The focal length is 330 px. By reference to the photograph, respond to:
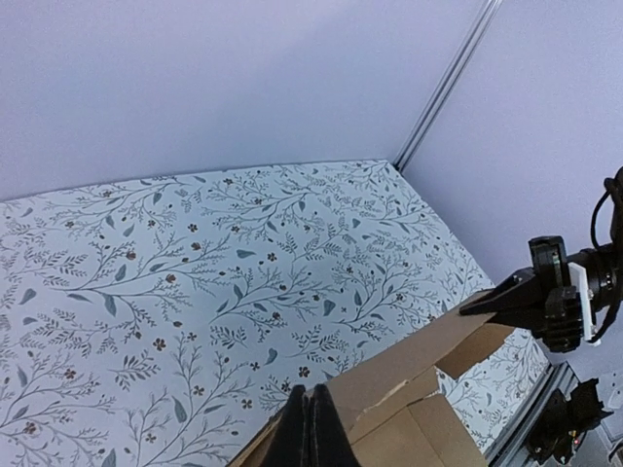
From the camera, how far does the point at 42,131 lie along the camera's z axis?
388 millimetres

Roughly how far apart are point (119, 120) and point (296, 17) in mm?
336

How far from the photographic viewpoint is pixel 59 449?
0.242 metres

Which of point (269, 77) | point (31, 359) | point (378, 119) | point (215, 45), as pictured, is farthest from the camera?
point (378, 119)

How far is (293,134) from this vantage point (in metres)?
0.689

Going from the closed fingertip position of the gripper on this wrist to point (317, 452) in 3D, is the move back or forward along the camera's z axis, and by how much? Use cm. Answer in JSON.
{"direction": "back", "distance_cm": 2.9}

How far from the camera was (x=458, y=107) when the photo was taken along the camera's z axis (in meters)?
0.787

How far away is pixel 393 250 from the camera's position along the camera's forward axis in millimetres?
666

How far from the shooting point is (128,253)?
0.455 metres

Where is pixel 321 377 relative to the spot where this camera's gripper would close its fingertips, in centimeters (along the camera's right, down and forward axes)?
(1.8, 15.6, 33.8)

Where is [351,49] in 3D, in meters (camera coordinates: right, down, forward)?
(0.085, -0.350, 0.580)

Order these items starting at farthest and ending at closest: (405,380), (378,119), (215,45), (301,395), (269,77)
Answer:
(378,119) > (269,77) > (215,45) > (405,380) > (301,395)

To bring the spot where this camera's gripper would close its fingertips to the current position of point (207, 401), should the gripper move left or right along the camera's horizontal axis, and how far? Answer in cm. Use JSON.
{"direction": "left", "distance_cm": 12.4}

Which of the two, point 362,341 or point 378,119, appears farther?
point 378,119

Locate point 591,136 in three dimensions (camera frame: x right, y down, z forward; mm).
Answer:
(611, -198, 517)

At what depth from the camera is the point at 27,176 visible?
421 millimetres

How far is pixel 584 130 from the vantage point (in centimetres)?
52.8

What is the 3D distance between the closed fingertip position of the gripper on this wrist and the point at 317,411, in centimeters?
1.4

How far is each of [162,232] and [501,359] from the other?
682mm

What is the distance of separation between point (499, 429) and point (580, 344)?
14.11 inches

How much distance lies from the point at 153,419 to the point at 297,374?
200 millimetres

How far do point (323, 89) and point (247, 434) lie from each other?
61.0 cm

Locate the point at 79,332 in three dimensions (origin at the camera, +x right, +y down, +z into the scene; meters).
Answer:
(-0.299, 0.135, 0.348)

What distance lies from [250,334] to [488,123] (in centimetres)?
73.3

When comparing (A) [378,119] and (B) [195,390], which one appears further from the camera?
(A) [378,119]

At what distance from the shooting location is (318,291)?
0.533m

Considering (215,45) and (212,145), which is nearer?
(215,45)
